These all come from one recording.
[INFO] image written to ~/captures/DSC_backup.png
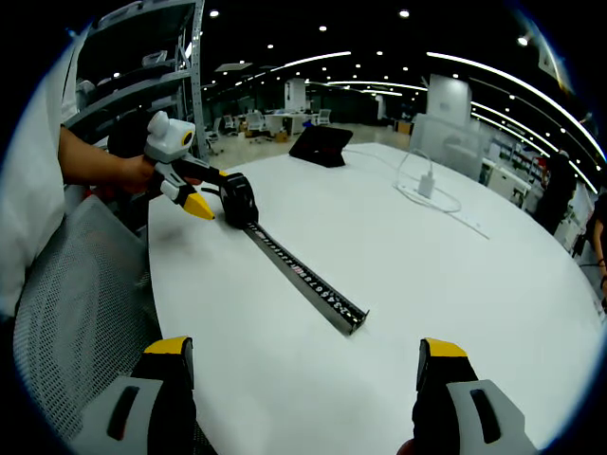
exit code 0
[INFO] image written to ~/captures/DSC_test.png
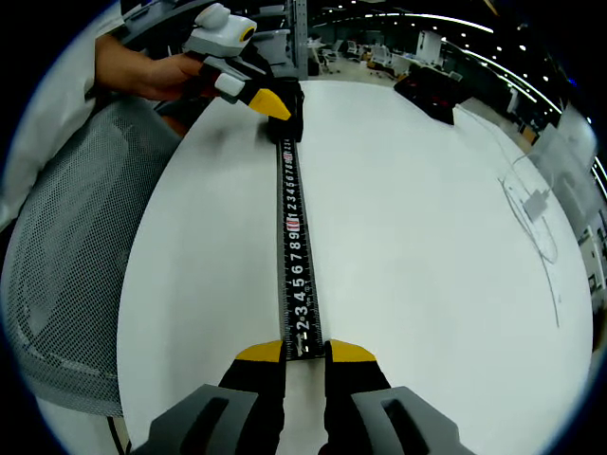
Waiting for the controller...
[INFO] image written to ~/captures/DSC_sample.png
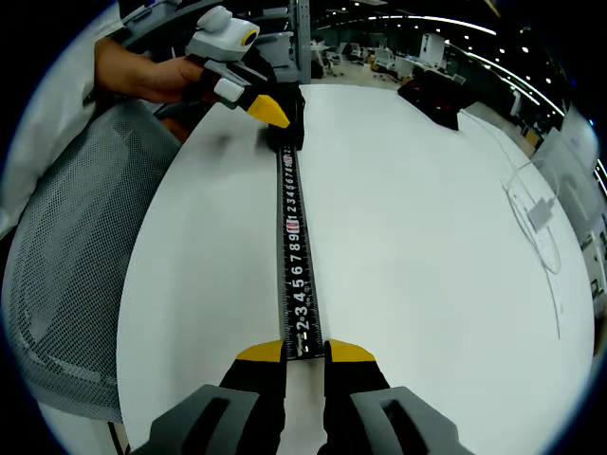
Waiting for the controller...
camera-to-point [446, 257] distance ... 16.4 centimeters
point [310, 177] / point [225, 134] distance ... 19.5 centimeters
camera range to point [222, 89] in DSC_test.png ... 17.2 centimeters
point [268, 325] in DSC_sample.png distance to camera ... 13.7 centimeters
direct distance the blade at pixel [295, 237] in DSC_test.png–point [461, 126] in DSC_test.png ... 54.0 centimeters
